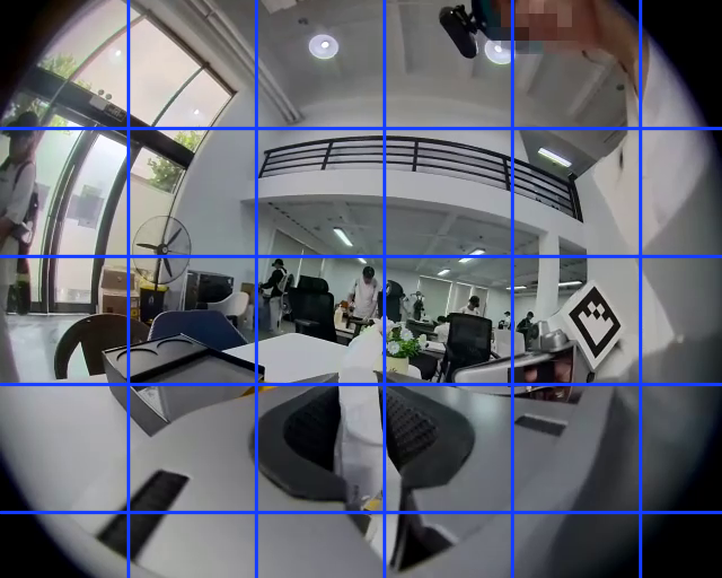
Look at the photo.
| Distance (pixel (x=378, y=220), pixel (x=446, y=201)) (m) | 1.7 |
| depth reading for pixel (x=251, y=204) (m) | 3.0 |
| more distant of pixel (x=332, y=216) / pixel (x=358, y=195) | pixel (x=332, y=216) |
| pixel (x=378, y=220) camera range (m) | 3.5 |
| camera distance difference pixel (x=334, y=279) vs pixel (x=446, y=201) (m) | 3.6 |
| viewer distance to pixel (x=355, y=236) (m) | 4.6 |
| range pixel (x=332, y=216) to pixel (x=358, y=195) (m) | 1.6 |
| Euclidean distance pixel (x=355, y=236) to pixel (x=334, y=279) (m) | 1.6 |
